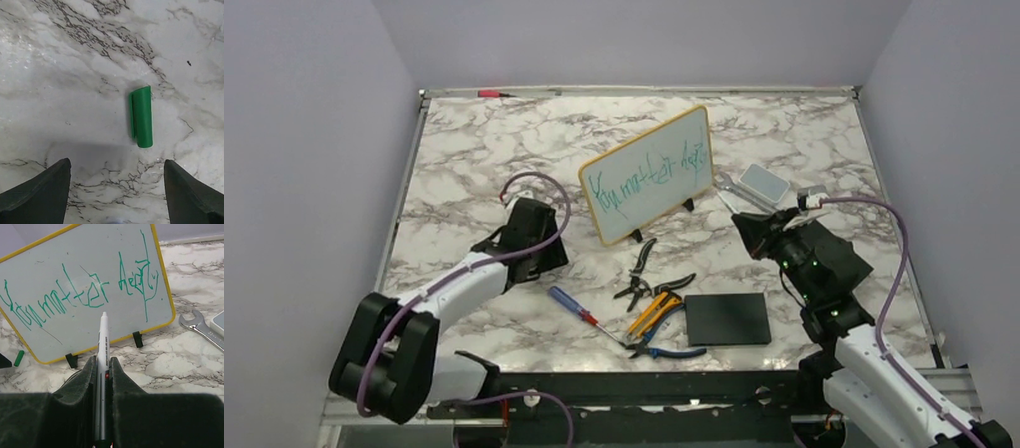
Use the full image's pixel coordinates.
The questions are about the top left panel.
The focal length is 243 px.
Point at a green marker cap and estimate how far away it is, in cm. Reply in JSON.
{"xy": [141, 115], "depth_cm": 16.2}
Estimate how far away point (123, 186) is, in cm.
18.2
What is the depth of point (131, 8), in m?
0.15
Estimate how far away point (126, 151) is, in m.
0.17
